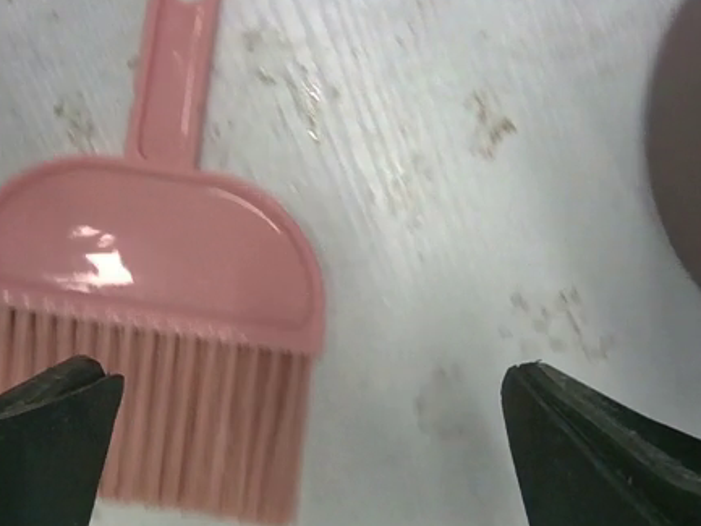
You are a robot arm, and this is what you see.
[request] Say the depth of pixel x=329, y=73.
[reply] roughly 9.0 in
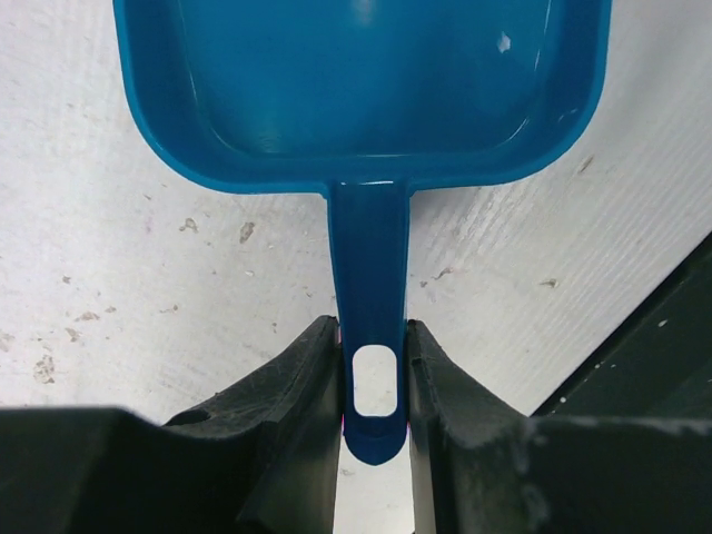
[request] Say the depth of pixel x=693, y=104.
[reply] roughly 5.9 in
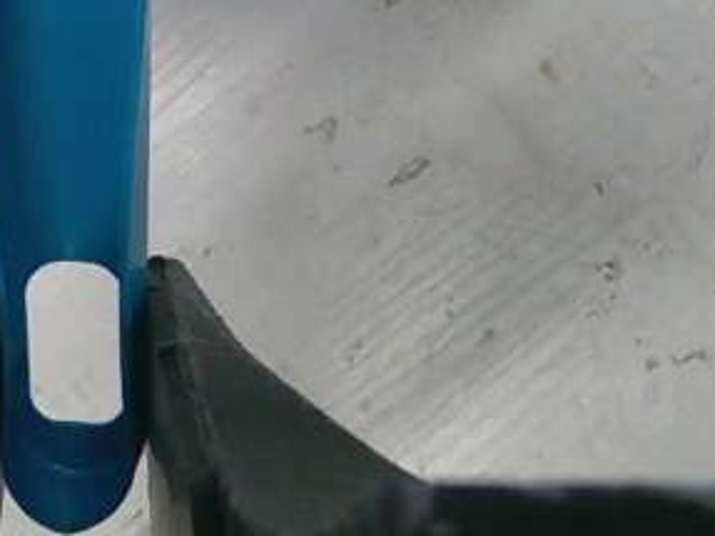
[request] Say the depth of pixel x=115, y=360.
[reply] roughly 5.1 in
